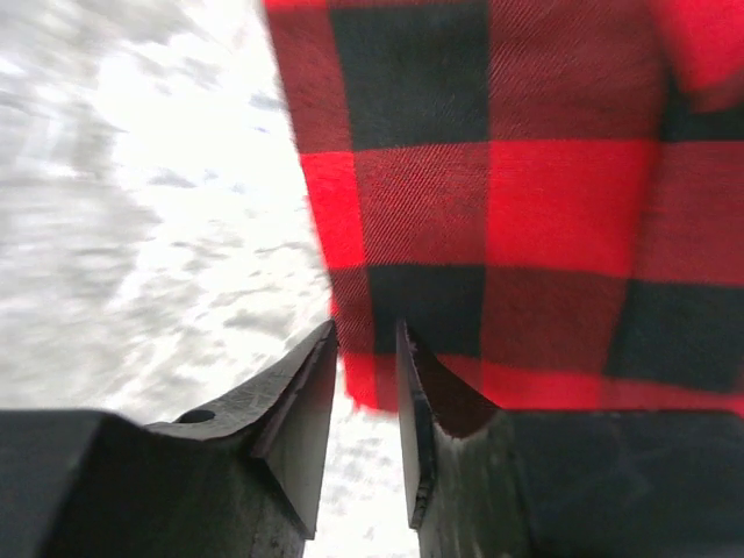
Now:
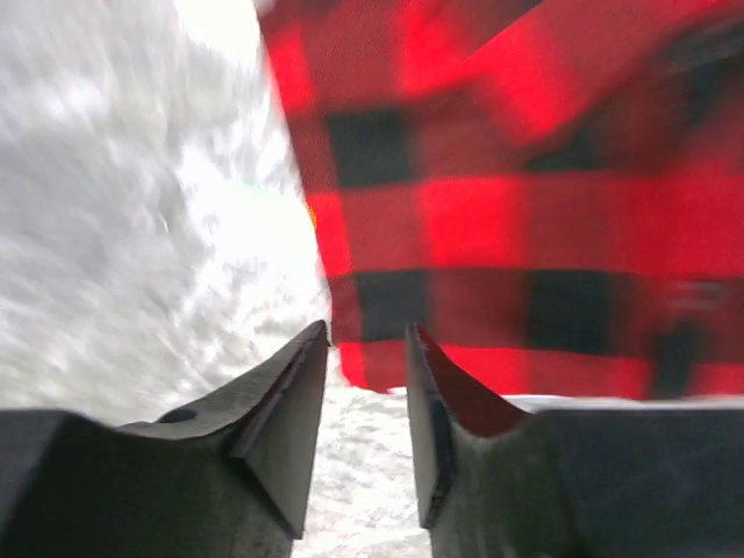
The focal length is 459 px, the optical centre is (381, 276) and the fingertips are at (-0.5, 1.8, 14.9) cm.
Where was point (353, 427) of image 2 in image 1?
[354, 438]
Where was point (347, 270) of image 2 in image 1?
[356, 260]
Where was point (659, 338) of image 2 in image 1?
out of view
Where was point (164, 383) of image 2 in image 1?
[105, 383]
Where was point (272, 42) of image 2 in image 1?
out of view
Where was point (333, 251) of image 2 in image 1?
[337, 233]
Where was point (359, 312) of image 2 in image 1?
[370, 315]
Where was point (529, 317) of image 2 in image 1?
[618, 341]
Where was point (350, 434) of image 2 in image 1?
[349, 445]
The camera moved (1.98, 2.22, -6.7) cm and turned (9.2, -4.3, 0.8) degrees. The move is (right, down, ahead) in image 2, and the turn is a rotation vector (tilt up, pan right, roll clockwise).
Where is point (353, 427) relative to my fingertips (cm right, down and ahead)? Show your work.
Match in image 1: (354, 438)
Lens distortion: small
Without the rotation = (354, 438) rotated by (-9.2, 4.3, -0.8) degrees = (391, 527)
Parallax in y = 527 - 427 = 100 px
Pixels from centre = 527 - 276 = 251 px
Depth = (focal length * move down - pixels from centre * move ahead) / parallax = (459 * 2.22 - 251 * (-6.7)) / 100 = (1018.98 - (-1681.7)) / 100 = 2700.68 / 100 = 27.0 cm
Right of the camera = (x - centre x) * depth / focal length = (353 - 381) * 27.0 / 459 = -1.6 cm
Down from the camera = (y - centre y) * depth / focal length = (427 - 276) * 27.0 / 459 = 8.9 cm
From the fingertips = (right, down, depth) - fingertips = (-1.6, 8.9, 27.0) - (-0.5, 1.8, 14.9) = (-1.1, 7.1, 12.1) cm
Between the fingers? no
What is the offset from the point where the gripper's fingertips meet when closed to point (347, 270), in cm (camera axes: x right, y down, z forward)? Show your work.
Match in image 1: (356, 260)
Lens distortion: small
Without the rotation = (356, 260) rotated by (-9.2, 4.3, -0.8) degrees = (391, 334)
Parallax in y = 334 - 270 = 64 px
Pixels from centre = 334 - 276 = 58 px
Depth = (focal length * move down - pixels from centre * move ahead) / parallax = (459 * 2.22 - 58 * (-6.7)) / 64 = (1018.98 - (-388.6)) / 64 = 1407.58 / 64 = 22.0 cm
Right of the camera = (x - centre x) * depth / focal length = (347 - 381) * 22.0 / 459 = -1.6 cm
Down from the camera = (y - centre y) * depth / focal length = (270 - 276) * 22.0 / 459 = -0.3 cm
From the fingertips = (right, down, depth) - fingertips = (-1.6, -0.3, 22.0) - (-0.5, 1.8, 14.9) = (-1.1, -2.1, 7.1) cm
Between the fingers? no
